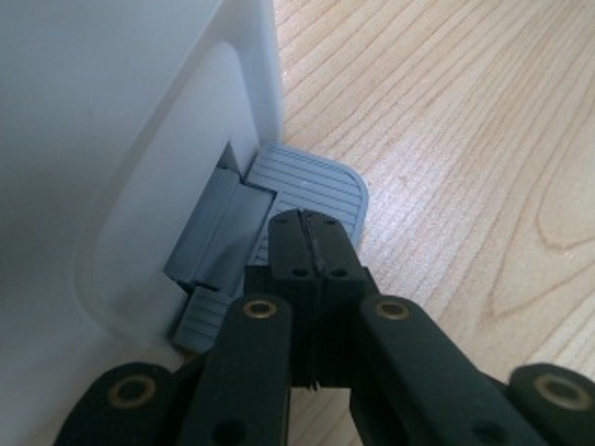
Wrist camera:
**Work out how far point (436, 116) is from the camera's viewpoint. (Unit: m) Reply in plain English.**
It's 0.147 meters away.

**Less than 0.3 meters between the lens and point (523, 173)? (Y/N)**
Y.

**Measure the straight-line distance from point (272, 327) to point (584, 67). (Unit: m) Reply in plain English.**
They're about 0.154 meters apart.

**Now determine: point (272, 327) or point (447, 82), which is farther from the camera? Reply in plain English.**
Farther: point (447, 82)

